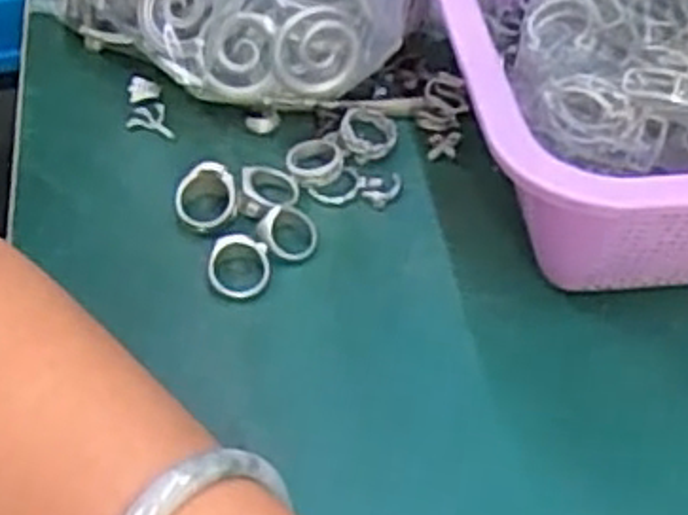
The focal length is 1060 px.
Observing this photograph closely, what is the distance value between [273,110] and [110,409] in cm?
20.3

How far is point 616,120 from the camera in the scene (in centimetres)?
37.1

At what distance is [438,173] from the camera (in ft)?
1.48

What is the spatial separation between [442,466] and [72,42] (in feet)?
0.89

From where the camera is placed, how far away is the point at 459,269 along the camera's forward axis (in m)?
0.41

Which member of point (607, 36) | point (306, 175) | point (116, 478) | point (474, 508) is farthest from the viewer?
point (306, 175)

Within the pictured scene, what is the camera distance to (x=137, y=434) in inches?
11.06

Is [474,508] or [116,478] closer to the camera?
[116,478]

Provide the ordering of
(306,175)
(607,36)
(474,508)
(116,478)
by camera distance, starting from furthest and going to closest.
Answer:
(306,175) > (607,36) > (474,508) > (116,478)

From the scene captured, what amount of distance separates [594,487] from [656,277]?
85mm

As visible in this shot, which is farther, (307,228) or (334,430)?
(307,228)

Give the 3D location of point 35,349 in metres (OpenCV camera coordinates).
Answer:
(-0.086, 0.026, 0.291)

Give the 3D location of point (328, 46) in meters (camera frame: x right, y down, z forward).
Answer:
(-0.007, -0.087, 0.441)

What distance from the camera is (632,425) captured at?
372 mm

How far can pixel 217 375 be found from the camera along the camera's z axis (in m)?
0.38

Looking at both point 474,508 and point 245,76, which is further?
point 245,76

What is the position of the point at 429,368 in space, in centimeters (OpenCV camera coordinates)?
(3.0, 4.0, 38.5)

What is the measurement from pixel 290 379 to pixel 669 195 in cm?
13.9

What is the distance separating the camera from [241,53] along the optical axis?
44.4 centimetres

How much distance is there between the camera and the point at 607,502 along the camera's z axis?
13.92 inches

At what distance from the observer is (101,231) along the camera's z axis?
0.42m
